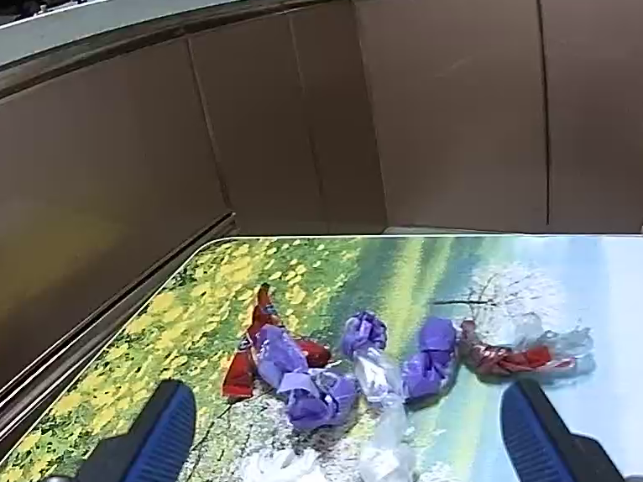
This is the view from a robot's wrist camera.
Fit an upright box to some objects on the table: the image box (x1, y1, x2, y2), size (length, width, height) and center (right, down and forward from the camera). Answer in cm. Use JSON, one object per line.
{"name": "purple plastic bag", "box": [277, 369, 358, 431], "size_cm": [5.2, 3.1, 5.4], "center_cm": [-0.3, 11.2, 35.4]}
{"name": "clear plastic bag", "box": [459, 313, 594, 380], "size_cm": [10.4, 3.8, 4.0], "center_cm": [15.5, 8.1, 36.2]}
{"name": "purple plastic bag", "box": [401, 317, 457, 399], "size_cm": [5.9, 2.9, 3.9], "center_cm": [8.2, 9.3, 37.1]}

